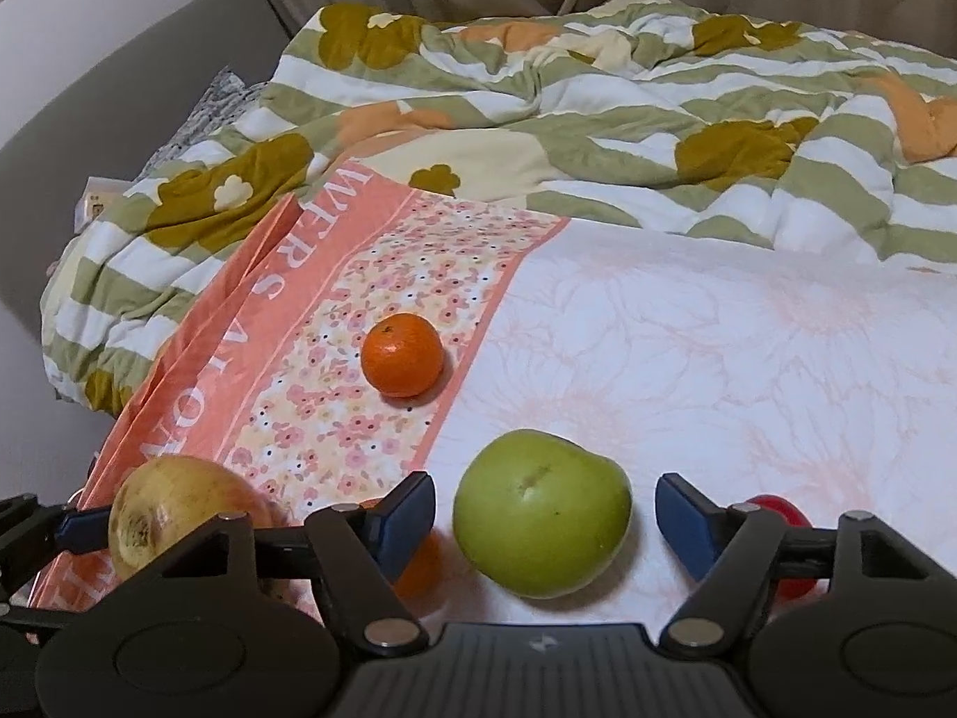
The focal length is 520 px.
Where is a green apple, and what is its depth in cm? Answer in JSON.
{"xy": [540, 507], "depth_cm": 11.6}
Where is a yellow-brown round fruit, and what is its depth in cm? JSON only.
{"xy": [169, 495], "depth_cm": 14.3}
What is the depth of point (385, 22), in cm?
81.9
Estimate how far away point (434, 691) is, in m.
0.05
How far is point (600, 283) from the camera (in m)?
0.24
